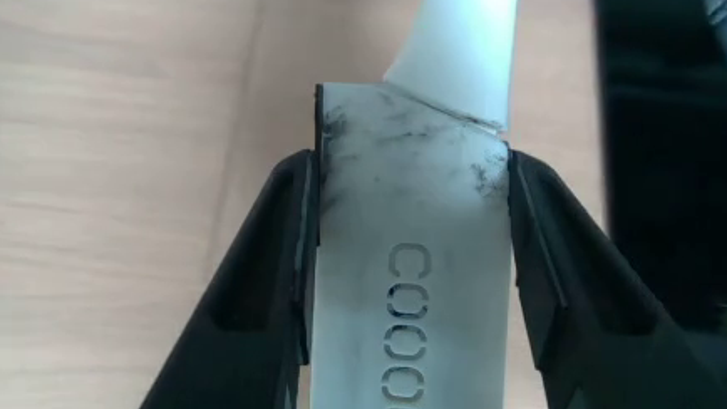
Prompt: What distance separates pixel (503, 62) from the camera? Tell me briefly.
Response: Looks like 0.162 m.

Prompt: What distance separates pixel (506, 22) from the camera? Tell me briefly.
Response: Looks like 0.162 m.

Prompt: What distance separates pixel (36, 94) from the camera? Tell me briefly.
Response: Looks like 0.276 m.

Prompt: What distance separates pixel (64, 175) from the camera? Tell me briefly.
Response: Looks like 0.263 m.

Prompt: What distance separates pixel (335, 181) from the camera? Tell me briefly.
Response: Looks like 0.154 m.

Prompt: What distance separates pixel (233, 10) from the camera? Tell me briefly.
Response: Looks like 0.297 m.

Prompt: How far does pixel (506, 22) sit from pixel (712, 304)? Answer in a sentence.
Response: The distance is about 0.201 m.

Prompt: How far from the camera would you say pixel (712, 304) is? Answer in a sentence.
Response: It's 0.272 m away.

